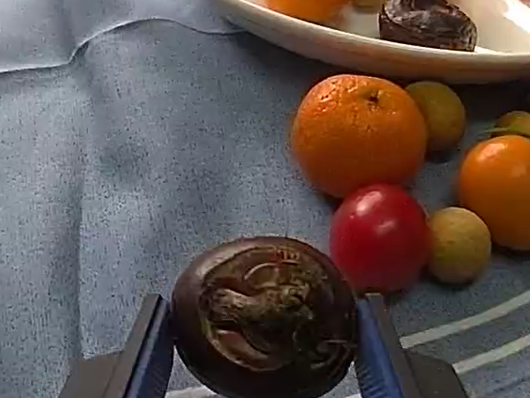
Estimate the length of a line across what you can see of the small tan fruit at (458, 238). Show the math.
True span ≈ 2.4 cm
Opposite edges: (457, 285), (460, 208)
Span in the image = √((460 − 457)² + (285 − 208)²) = 77 px
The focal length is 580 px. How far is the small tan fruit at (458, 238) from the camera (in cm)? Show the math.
Depth = focal length × true span / span in the image = 580 × 2.4 / 77 = 18.1 cm
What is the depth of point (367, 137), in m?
0.177
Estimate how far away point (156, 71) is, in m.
0.233
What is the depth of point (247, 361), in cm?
10.8
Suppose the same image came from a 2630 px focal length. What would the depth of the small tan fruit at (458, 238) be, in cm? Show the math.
Depth = focal length × true span / span in the image = 2630 × 2.4 / 77 = 82.0 cm
